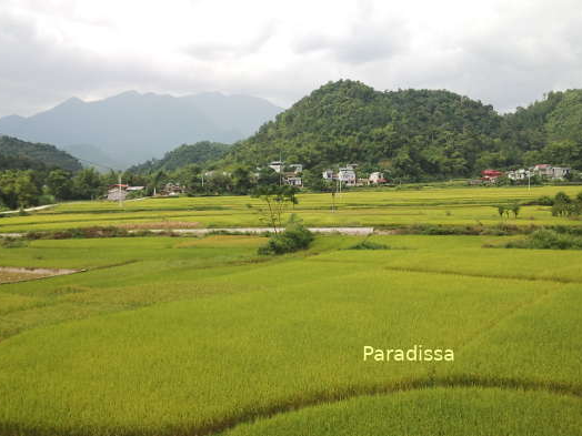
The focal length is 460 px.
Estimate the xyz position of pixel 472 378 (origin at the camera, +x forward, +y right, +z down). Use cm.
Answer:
(647, 251, 223)

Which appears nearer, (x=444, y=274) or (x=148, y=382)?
(x=148, y=382)

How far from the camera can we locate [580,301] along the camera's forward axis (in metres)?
10.2

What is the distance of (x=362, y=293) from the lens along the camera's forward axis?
11387 mm

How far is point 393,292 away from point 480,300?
195 cm

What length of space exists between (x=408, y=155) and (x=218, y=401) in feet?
257

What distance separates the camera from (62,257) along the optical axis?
65.6 feet

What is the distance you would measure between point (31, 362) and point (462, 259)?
13671 mm

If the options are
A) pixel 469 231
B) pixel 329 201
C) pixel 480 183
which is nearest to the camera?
pixel 469 231

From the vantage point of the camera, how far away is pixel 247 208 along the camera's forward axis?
46.3 metres

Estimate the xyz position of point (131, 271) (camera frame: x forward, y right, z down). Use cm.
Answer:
(1656, -591, 198)

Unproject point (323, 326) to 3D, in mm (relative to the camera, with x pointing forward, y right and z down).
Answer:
(8628, 608, 2050)

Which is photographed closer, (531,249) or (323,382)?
(323,382)

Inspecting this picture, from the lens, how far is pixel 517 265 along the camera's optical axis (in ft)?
47.9

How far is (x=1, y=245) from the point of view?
23.9 m

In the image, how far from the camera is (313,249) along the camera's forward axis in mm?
21535

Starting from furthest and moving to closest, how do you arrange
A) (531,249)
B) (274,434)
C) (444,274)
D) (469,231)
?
(469,231)
(531,249)
(444,274)
(274,434)

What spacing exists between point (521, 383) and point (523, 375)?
15 centimetres

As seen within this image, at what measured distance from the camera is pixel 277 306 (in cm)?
1022

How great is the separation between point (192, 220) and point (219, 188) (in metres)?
37.5

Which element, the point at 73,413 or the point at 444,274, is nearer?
the point at 73,413

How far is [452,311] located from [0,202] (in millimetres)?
61688

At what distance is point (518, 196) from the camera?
149 ft
